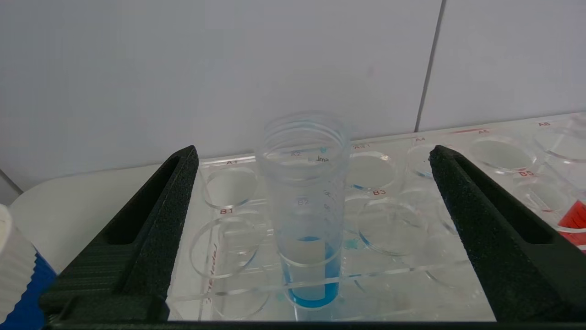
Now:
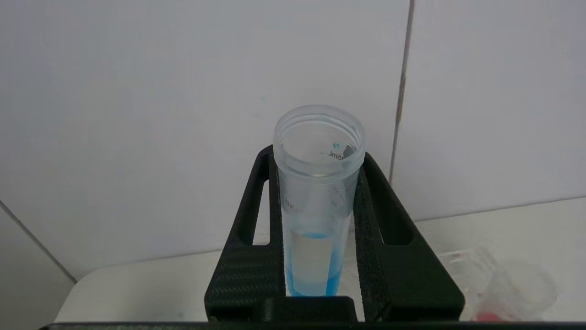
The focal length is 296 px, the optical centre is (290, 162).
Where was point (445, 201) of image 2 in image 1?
[493, 96]
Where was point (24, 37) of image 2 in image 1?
out of view
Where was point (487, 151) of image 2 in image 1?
[567, 12]
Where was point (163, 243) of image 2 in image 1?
[127, 144]
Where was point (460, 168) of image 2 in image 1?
[523, 40]
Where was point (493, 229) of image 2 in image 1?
[553, 134]
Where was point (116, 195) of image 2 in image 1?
[52, 61]
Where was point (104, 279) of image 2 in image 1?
[52, 191]
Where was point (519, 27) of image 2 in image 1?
out of view
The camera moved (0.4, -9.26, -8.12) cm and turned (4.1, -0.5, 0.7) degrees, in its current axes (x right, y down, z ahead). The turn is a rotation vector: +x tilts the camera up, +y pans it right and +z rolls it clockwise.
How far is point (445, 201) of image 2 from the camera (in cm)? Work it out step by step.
In image 1: (493, 96)
Lens distortion: small
Without the rotation = (493, 96) rotated by (-4.1, 0.5, -0.7) degrees = (493, 115)
Shift in y = 115 − 201 = -86 px
Pixels from centre = 115 − 162 = -47 px
Depth = (focal length × move down − pixels from centre × move ahead) / shift = (296 × (-9.26) − (-47) × (-8.12)) / (-86) = (-2740.96 − 381.64) / (-86) = -3122.6 / (-86) = 36.3 cm
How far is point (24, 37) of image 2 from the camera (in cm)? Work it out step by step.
In image 1: out of view, so can't triangulate
Depth ≈ 21.7 cm
